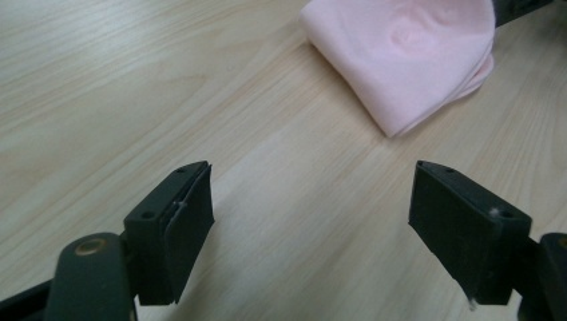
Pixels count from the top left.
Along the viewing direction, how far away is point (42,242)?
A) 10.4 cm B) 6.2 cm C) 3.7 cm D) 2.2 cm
A
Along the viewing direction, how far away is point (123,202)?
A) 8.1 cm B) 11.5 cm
B
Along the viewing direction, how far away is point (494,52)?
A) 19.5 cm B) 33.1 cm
A
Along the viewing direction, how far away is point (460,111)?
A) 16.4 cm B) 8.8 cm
A
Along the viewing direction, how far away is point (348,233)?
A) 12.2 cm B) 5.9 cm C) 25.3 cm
A
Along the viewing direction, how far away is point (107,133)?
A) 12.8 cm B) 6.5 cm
A
